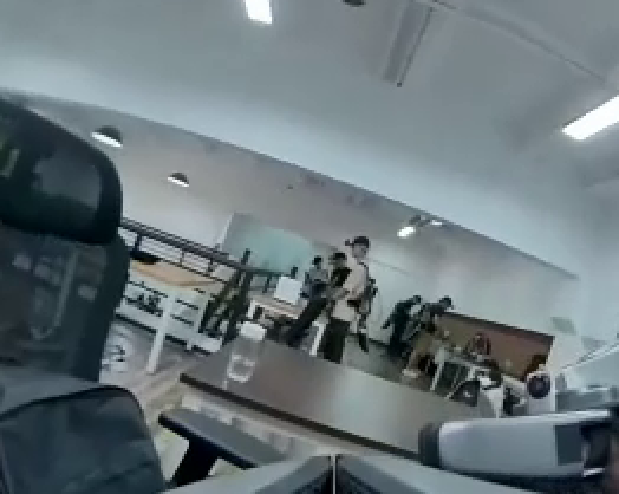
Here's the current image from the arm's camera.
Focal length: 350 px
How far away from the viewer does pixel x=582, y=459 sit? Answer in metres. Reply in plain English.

Estimated at 0.13 m.

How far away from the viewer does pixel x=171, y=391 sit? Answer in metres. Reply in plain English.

Estimated at 2.29 m.

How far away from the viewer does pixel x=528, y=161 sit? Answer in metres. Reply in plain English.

Estimated at 3.53 m.

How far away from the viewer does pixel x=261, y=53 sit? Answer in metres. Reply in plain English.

Estimated at 3.66 m.

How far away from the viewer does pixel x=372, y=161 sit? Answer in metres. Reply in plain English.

Estimated at 3.55 m.

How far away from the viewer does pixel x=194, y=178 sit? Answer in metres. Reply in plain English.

Estimated at 5.45 m.

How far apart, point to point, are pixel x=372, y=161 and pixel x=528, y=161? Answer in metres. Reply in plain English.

About 1.76 m, straight-line.

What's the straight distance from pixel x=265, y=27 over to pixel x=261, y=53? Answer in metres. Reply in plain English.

About 0.28 m apart.

